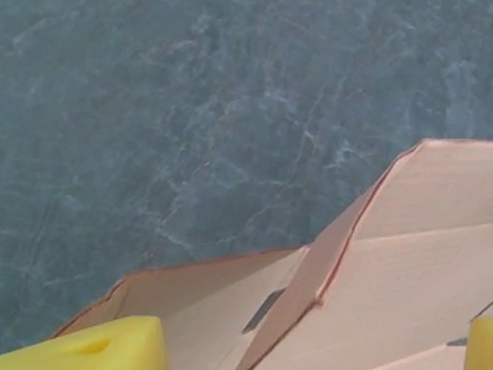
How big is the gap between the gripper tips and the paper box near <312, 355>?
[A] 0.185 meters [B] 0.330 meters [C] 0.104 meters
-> C
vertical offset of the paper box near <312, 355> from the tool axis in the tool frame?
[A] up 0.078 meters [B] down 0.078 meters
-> B
